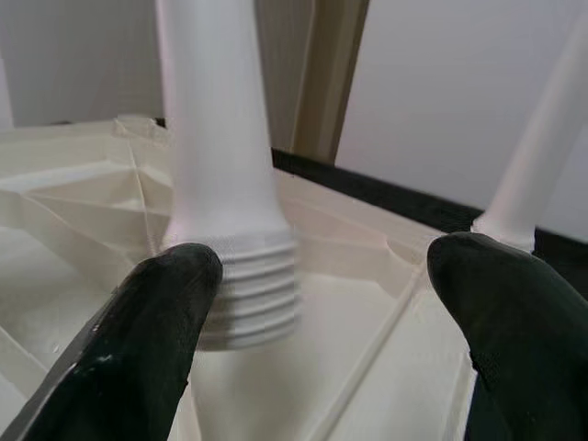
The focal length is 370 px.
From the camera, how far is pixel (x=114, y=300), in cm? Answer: 6.8 centimetres
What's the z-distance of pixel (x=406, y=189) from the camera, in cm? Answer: 54.7 centimetres
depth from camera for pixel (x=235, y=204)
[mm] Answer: 105 millimetres
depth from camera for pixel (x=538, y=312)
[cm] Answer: 6.5 centimetres
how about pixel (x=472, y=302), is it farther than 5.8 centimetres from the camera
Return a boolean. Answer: True
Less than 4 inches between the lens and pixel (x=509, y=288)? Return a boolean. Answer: True
